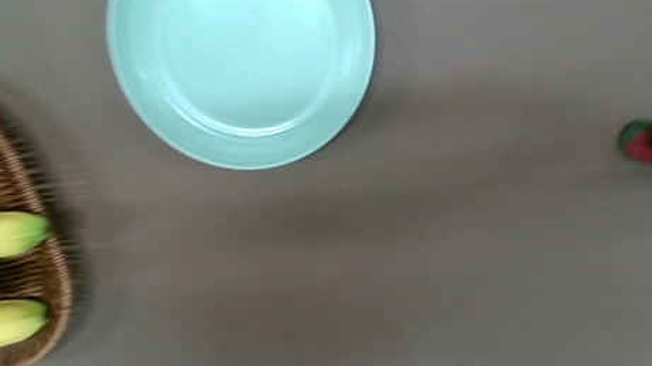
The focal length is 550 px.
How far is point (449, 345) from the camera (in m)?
0.51
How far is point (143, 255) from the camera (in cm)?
49.4
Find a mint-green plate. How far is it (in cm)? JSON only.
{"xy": [241, 24], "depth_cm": 42.3}
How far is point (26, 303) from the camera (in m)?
0.48
